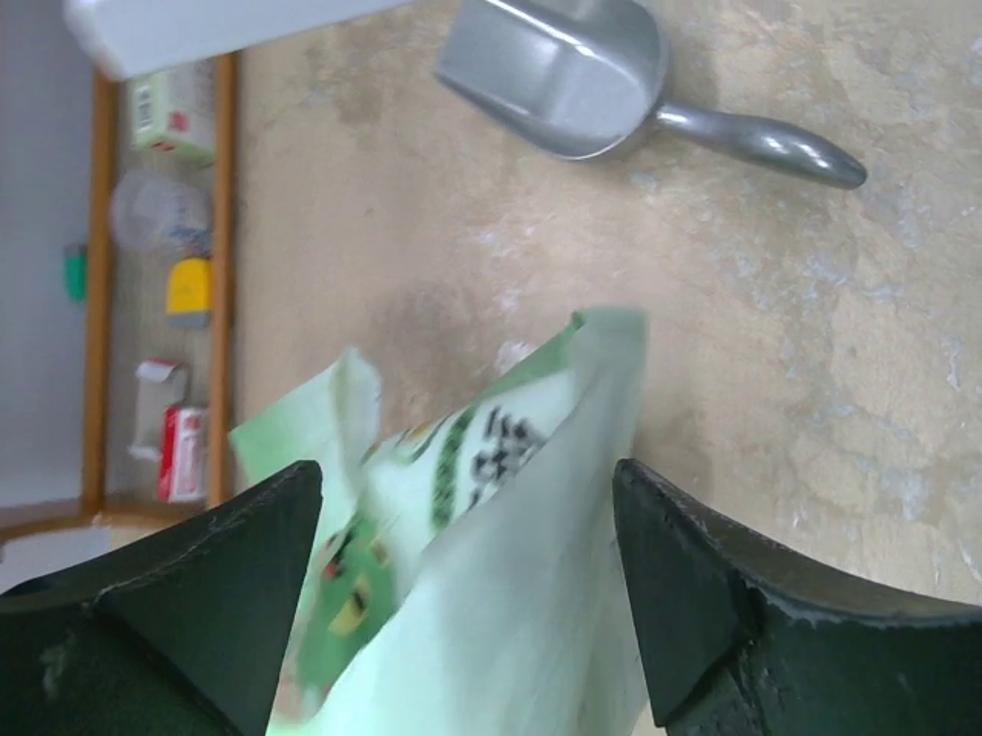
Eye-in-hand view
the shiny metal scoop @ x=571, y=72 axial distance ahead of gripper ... 26.8 centimetres
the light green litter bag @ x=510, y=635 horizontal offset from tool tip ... 1.1 centimetres right
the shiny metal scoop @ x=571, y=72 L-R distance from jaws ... 5.1 centimetres right
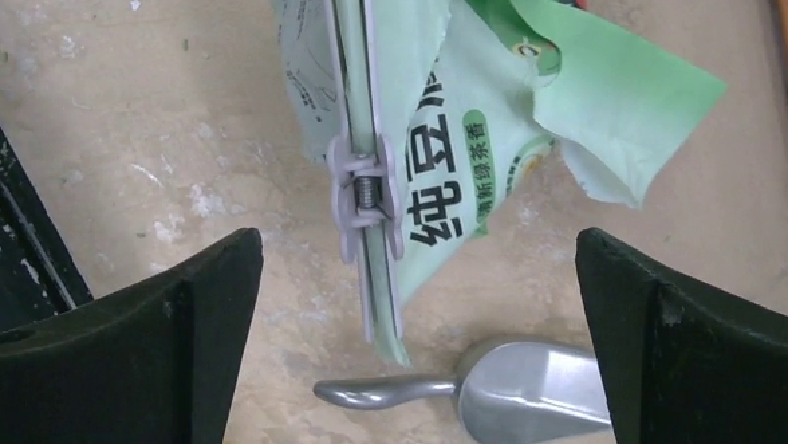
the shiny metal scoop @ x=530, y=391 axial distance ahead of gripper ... 4.7 centimetres
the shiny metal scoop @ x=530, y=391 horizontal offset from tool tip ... 8.2 centimetres right
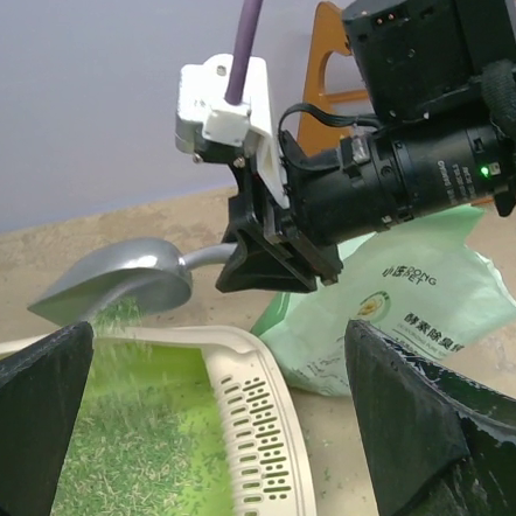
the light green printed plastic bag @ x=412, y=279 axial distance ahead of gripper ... 19.2 centimetres
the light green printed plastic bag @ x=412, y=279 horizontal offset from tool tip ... 17.3 centimetres right
